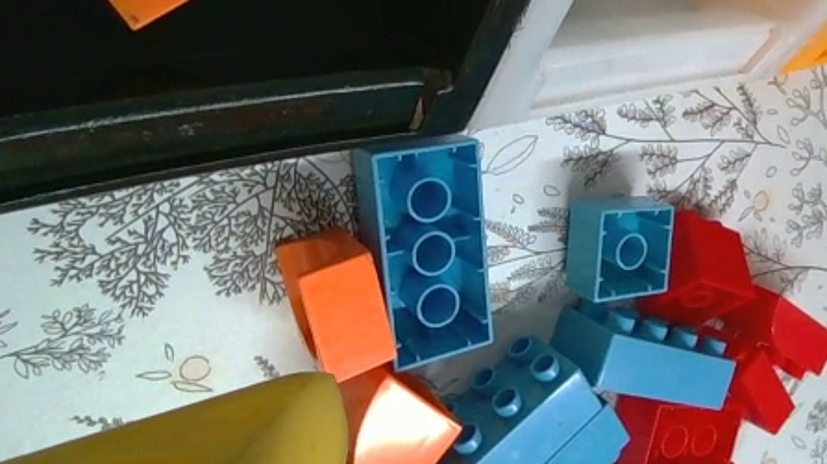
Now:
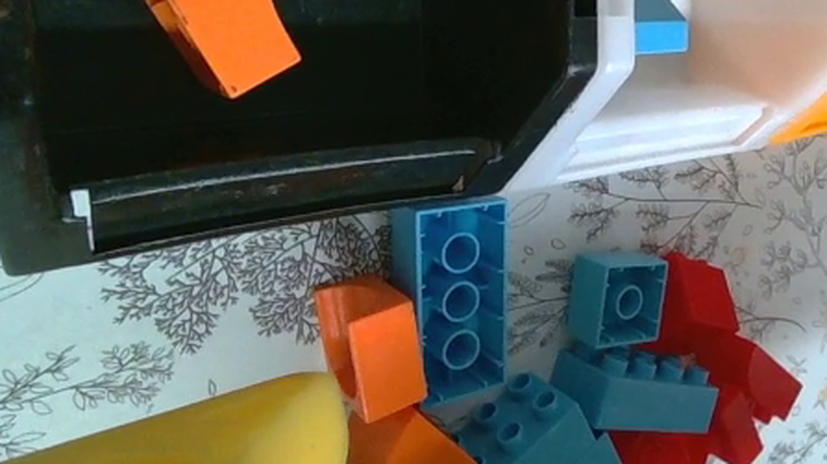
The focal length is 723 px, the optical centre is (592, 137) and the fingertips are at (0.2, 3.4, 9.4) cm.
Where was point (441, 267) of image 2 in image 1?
[408, 215]
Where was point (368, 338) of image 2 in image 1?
[324, 292]
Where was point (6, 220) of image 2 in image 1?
out of view
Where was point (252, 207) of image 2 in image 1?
[172, 152]
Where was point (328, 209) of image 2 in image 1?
[262, 152]
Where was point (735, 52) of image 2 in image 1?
out of view
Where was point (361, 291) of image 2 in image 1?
[323, 244]
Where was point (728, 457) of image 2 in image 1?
[755, 420]
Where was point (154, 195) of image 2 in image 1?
[40, 137]
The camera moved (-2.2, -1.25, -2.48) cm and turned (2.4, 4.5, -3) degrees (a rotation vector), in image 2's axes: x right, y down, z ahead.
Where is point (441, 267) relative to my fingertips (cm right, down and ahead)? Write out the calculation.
Same point in image 1: (408, 215)
Lens distortion: small
Corrected for the turn = (408, 215) rotated by (-2.4, -4.5, 3) degrees = (340, 236)
Disparity in x = 340 − 441 = -101 px
Pixels from centre = 340 − 592 = -252 px
Depth = (focal length × move right − pixels from centre × move ahead) ÷ disparity = (723 × (-2.2) − (-252) × (-2.48)) ÷ (-101) = (-1590.6 − 624.96) ÷ (-101) = -2215.56 ÷ (-101) = 21.9 cm
Right of the camera = (x − centre x) × depth ÷ focal length = (441 − 592) × 21.9 ÷ 723 = -4.6 cm
Down from the camera = (y − centre y) × depth ÷ focal length = (267 − 137) × 21.9 ÷ 723 = 3.9 cm
From the fingertips = (right, down, depth) − fingertips = (-4.6, 3.9, 21.9) − (0.2, 3.4, 9.4) = (-4.8, 0.5, 12.5) cm
Between the fingers? no
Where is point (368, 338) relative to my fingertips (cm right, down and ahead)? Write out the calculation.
Same point in image 1: (324, 292)
Lens distortion: small
Corrected for the turn = (324, 292) rotated by (-2.4, -4.5, 3) degrees = (245, 313)
Disparity in x = 245 − 368 = -123 px
Pixels from centre = 245 − 592 = -347 px
Depth = (focal length × move right − pixels from centre × move ahead) ÷ disparity = (723 × (-2.2) − (-347) × (-2.48)) ÷ (-123) = (-1590.6 − 860.56) ÷ (-123) = -2451.16 ÷ (-123) = 19.9 cm
Right of the camera = (x − centre x) × depth ÷ focal length = (368 − 592) × 19.9 ÷ 723 = -6.2 cm
Down from the camera = (y − centre y) × depth ÷ focal length = (338 − 137) × 19.9 ÷ 723 = 5.5 cm
From the fingertips = (right, down, depth) − fingertips = (-6.2, 5.5, 19.9) − (0.2, 3.4, 9.4) = (-6.4, 2.1, 10.5) cm
Between the fingers? no
